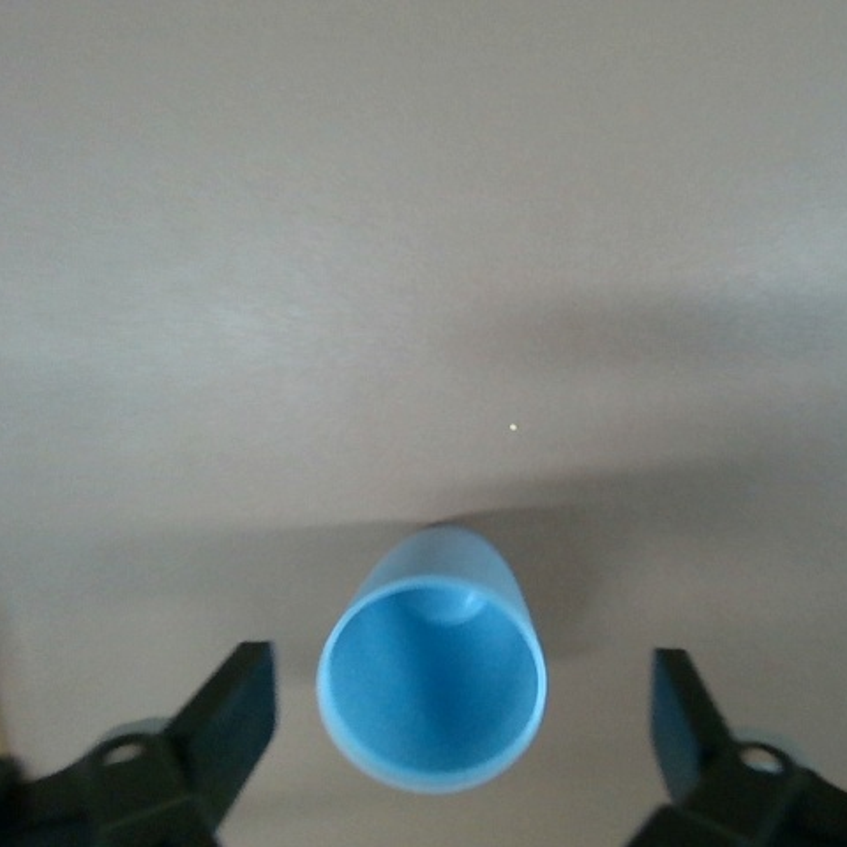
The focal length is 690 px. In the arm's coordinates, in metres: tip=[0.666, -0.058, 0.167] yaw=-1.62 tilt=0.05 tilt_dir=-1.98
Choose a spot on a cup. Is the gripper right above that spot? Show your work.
Cup: at (433, 674)
Where the gripper would land: (466, 573)
Gap right in the picture ≈ -0.017 m
Gap up in the picture ≈ -0.062 m
Picture right, in the arm's axes = (cos(yaw), sin(yaw)) = (cos(-1.62), sin(-1.62)) = (-0.049, -0.999)
Picture up, in the arm's axes = (-sin(yaw), cos(yaw)) = (0.999, -0.049)
Move = gap right × picture right + gap up × picture up = -0.017 × (-0.049, -0.999) + (-0.062) × (0.999, -0.049) = (-0.061, 0.020) m
Target = tip + move = (0.666, -0.058) + (-0.061, 0.020) = (0.605, -0.038) m
Distance to move = √((-0.061)² + 0.020²) = 0.064 m
Lined up (within 0.02 m)? 0.064 ≥ 0.02, so no
